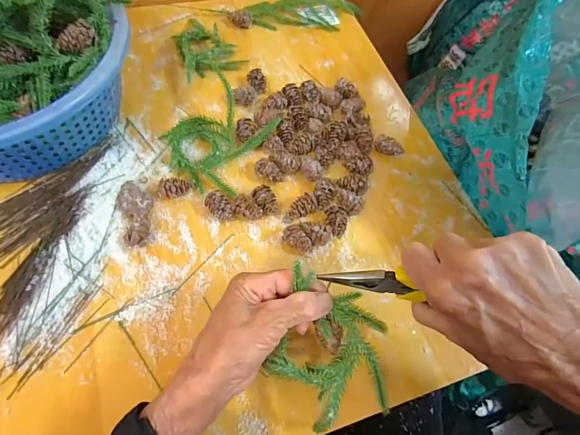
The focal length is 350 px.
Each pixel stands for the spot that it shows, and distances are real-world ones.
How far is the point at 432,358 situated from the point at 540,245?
0.173 meters

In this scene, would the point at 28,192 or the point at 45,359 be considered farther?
the point at 28,192

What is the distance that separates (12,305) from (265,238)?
0.779ft

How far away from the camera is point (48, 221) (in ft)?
1.160

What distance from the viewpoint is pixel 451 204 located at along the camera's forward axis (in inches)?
16.44

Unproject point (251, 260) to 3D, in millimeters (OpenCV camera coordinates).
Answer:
(-39, 43, 360)

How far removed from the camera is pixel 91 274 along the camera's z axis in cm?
33.4

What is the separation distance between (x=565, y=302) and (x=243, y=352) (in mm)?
194

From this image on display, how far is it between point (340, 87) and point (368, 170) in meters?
0.130

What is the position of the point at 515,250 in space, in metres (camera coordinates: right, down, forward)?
(0.134, 0.019, 0.212)

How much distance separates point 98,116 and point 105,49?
2.64 inches

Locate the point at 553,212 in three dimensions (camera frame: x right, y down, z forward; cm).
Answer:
(33.4, -0.6, 45.1)

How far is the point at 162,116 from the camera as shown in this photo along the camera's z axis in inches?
17.14

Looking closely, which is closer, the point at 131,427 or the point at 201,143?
the point at 131,427

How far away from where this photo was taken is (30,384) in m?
0.295

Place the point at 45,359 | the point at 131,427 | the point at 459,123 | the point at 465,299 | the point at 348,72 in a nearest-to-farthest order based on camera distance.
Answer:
the point at 465,299 → the point at 131,427 → the point at 45,359 → the point at 459,123 → the point at 348,72

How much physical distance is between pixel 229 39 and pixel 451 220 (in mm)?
392

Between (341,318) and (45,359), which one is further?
(45,359)

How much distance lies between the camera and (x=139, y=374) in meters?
0.304

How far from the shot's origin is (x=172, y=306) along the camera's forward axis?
0.332m

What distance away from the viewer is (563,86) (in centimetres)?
58.2

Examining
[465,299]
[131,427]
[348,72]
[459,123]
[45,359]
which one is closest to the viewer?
[465,299]

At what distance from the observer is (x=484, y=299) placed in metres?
0.209
